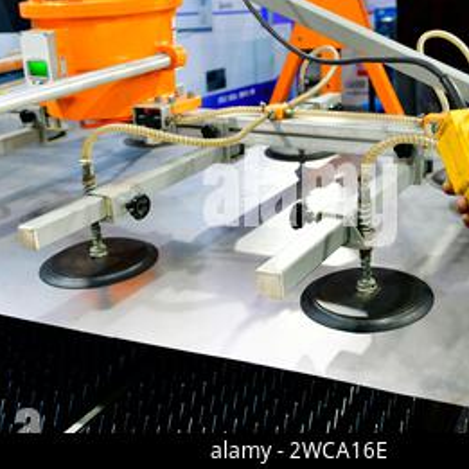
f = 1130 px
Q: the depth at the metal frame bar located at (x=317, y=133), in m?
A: From the viewpoint of this photo, the metal frame bar located at (x=317, y=133) is 1.748 m away.
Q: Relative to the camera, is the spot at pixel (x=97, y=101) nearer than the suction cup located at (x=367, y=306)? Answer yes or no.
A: No
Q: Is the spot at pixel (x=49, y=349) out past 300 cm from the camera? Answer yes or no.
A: No
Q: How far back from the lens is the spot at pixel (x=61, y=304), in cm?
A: In camera coordinates, the spot at pixel (x=61, y=304) has a depth of 151.1 cm.
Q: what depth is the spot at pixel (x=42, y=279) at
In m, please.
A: From the lens, the spot at pixel (x=42, y=279) is about 1.588 m away.
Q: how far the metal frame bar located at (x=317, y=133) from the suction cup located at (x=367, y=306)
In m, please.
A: The estimated distance from the suction cup located at (x=367, y=306) to the metal frame bar located at (x=317, y=133) is 0.386 m.
